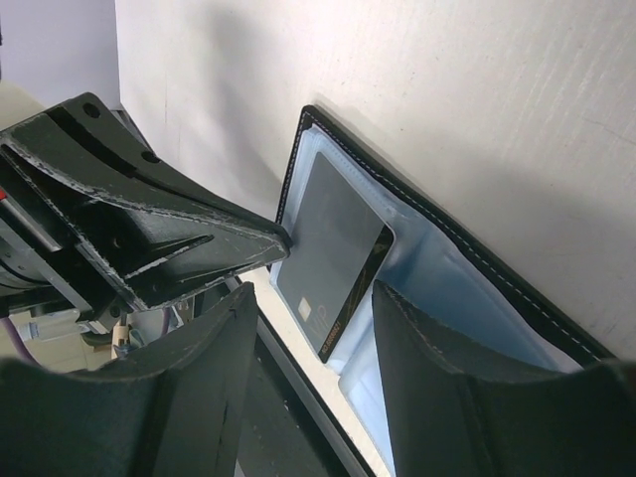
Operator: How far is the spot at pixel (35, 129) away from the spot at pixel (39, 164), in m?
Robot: Approximately 0.015 metres.
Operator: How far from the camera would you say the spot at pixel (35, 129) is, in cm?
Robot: Close to 15.4 centimetres.
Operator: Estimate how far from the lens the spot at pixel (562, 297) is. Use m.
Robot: Around 0.106 metres.
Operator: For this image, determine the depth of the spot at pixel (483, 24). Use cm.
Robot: 11.2 centimetres, roughly.
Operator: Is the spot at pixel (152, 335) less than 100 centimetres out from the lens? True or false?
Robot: True.
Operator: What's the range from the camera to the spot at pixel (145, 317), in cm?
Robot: 59.4 centimetres from the camera.
